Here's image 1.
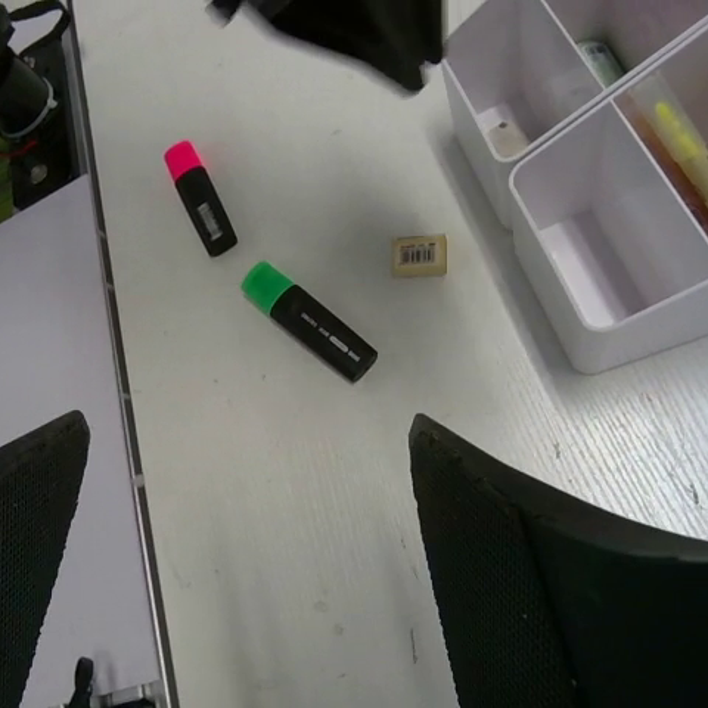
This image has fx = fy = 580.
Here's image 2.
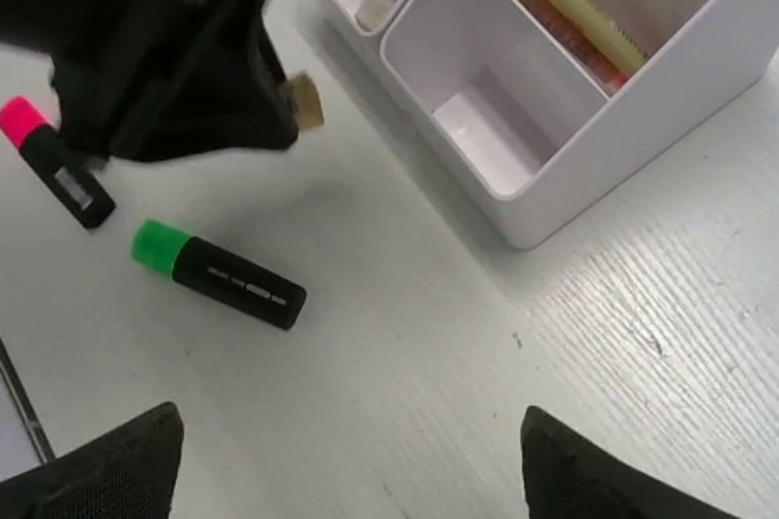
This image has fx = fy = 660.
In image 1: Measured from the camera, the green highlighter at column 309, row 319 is 36 cm away.
